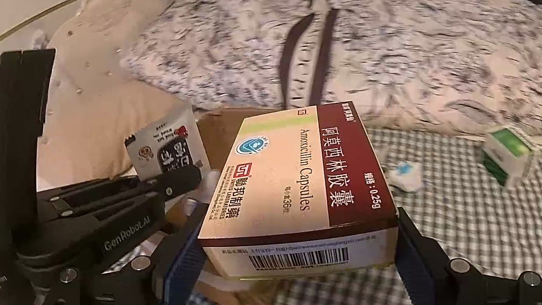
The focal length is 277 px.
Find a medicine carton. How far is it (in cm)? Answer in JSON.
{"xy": [302, 175], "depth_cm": 11.2}
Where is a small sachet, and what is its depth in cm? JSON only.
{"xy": [168, 150], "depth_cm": 19.8}
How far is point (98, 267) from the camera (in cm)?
8.3
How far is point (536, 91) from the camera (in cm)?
44.6
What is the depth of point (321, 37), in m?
0.66
